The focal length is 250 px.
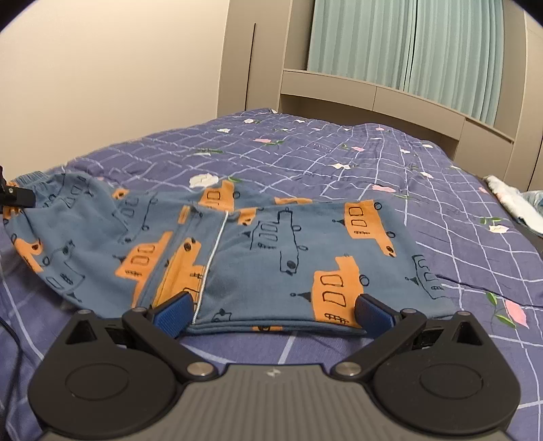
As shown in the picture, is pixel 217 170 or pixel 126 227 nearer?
pixel 126 227

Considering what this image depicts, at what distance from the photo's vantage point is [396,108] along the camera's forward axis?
139.3cm

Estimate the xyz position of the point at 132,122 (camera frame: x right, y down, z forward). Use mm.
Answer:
(-841, -670, 1202)

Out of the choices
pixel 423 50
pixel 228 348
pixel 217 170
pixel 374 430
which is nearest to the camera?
pixel 374 430

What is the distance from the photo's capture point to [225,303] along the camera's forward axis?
144 millimetres

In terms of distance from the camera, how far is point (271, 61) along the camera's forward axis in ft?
5.021

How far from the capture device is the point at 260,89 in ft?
5.489

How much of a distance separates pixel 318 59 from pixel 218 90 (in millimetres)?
908

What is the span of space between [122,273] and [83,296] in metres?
0.039

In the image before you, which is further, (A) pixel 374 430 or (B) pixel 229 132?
(B) pixel 229 132

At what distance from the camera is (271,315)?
0.135 metres

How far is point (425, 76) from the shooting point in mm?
1478

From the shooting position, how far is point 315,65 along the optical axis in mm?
1807

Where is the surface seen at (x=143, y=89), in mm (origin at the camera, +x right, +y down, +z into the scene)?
(-785, -873, 1167)

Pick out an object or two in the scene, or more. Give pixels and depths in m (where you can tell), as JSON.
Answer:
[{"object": "beige headboard shelf", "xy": [373, 98], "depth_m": 1.426}, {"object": "thin dark cable", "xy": [7, 326]}, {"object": "purple checked bedspread", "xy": [339, 153], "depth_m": 0.612}, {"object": "crumpled light cloth", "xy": [516, 204]}]

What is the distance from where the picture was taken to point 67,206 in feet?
0.666

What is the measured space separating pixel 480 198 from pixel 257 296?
1.813 ft

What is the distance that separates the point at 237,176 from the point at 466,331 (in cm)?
34.9
